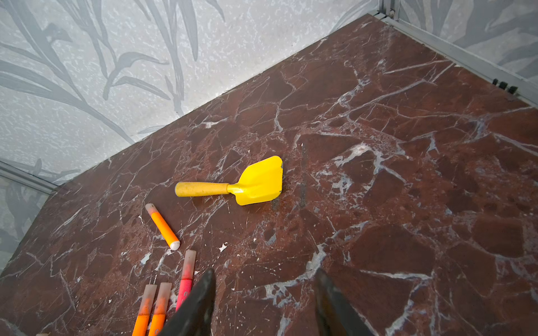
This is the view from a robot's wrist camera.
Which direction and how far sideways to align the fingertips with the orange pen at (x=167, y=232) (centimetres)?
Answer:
15.8 centimetres left.
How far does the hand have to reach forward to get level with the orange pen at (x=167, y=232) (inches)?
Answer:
7.2 inches.
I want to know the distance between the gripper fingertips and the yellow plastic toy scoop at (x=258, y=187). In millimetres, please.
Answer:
200 millimetres.
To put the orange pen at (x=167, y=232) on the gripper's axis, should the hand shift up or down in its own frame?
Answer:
Down.
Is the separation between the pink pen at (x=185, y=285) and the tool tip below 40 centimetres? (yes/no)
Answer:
Yes.
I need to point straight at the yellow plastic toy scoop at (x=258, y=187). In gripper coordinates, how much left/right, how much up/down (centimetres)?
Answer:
0.2 centimetres left and 6.7 centimetres down.
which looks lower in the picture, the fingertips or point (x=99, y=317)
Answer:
Point (x=99, y=317).
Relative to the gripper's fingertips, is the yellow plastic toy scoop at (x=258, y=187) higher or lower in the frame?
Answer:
Higher.
